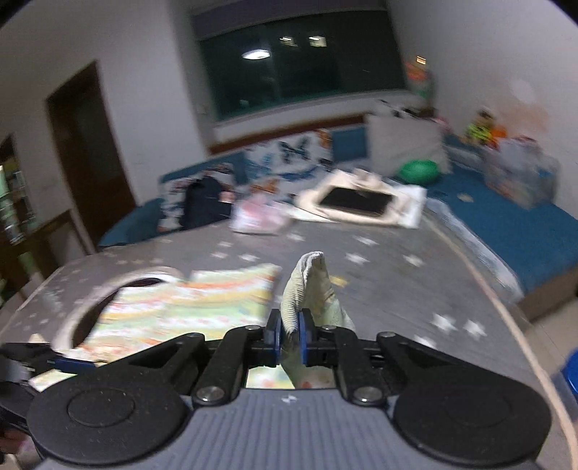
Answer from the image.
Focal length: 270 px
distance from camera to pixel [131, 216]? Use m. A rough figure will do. Estimated at 1.67 meters.
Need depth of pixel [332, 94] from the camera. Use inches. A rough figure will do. 92 inches or so.
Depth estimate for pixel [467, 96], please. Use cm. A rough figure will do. Estimated at 136 centimeters.
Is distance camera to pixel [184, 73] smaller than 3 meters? yes
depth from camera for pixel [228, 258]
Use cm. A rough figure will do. Maybe 50 centimeters.
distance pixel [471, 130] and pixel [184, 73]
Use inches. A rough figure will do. roughly 86 inches
